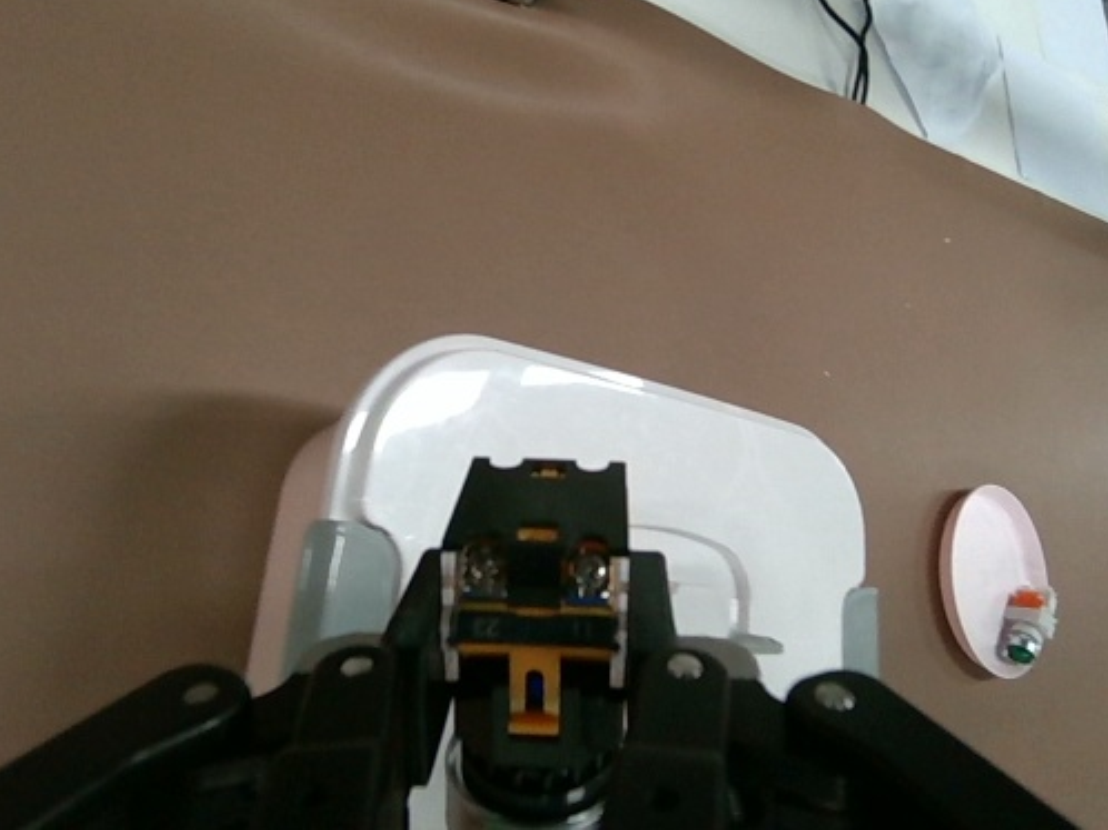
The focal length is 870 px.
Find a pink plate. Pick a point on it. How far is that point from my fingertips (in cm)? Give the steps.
Where the fingertips would meet: at (540, 631), depth: about 16.4 cm
Pink plate: at (991, 552), depth: about 85.0 cm
Ahead = object depth - fingertip depth = 85.0 - 16.4 = 68.6 cm
Right of the fingertips: about 40.4 cm
Down from the fingertips: about 18.3 cm
Total distance = sqrt(ahead^2 + right^2 + down^2) = sqrt(68.6^2 + 40.4^2 + 18.3^2) = 81.7 cm
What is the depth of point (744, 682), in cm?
12.6
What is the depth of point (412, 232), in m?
0.531
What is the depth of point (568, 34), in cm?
64.1
